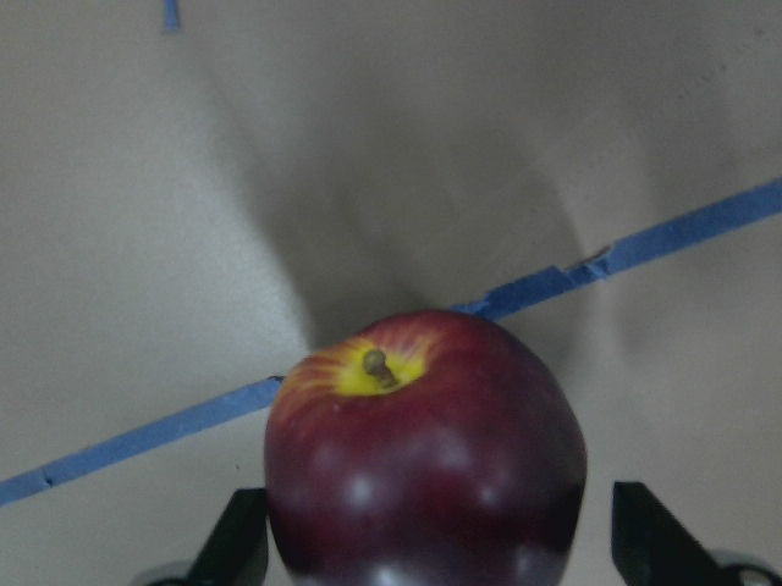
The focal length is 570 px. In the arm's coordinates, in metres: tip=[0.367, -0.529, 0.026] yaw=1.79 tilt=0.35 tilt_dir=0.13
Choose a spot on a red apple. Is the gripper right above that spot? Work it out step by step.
Red apple: at (424, 454)
Going straight down, the gripper lands at: (432, 431)
Error right in the image ~ -0.003 m
Error up in the image ~ 0.044 m (measured parallel to the ground, though from here the point appears below the landing spot)
Image right, in the arm's axes = (cos(yaw), sin(yaw)) = (cos(1.79), sin(1.79)) = (-0.217, 0.976)
Image up, in the arm's axes = (-sin(yaw), cos(yaw)) = (-0.976, -0.217)
Move = error right * image right + error up * image up = -0.003 * (-0.217, 0.976) + 0.044 * (-0.976, -0.217) = (-0.042, -0.012) m
Target = tip + move = (0.367, -0.529) + (-0.042, -0.012) = (0.325, -0.541) m
Length of the move = sqrt((-0.042)**2 + (-0.012)**2) = 0.044 m
Lined up (within 0.02 m)? 0.044 >= 0.02, so no
